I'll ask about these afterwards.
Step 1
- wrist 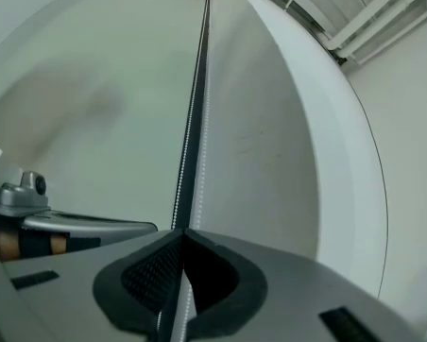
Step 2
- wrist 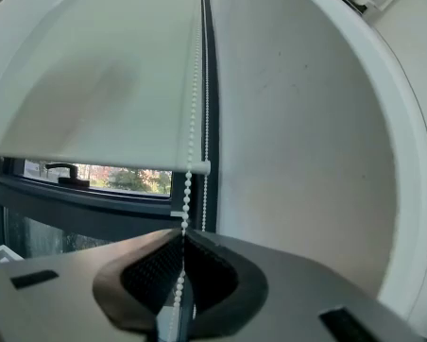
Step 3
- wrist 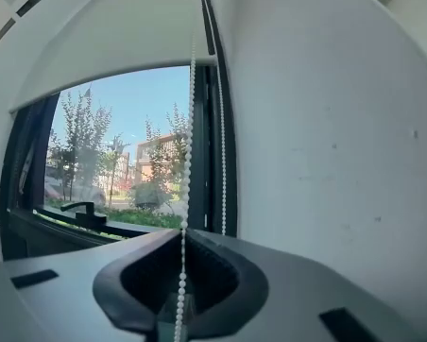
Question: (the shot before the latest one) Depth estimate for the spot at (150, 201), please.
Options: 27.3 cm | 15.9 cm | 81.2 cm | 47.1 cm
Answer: 27.3 cm

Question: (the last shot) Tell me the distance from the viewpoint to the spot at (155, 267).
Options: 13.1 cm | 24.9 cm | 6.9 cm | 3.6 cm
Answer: 6.9 cm

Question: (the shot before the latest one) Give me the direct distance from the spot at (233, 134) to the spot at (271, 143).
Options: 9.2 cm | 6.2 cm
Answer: 9.2 cm

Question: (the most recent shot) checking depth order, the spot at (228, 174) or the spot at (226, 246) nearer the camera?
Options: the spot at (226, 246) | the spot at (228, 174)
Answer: the spot at (226, 246)

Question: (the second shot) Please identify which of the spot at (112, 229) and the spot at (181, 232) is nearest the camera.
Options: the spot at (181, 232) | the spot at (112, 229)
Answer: the spot at (181, 232)

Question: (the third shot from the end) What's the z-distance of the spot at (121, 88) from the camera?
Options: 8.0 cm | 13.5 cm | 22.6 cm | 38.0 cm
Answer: 22.6 cm

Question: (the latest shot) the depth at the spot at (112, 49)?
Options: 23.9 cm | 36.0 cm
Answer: 23.9 cm

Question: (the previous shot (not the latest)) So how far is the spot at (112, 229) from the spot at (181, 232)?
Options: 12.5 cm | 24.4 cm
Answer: 24.4 cm

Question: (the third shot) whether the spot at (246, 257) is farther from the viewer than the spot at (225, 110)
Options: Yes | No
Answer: No

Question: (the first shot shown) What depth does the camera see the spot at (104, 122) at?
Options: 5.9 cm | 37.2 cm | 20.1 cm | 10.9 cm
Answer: 20.1 cm

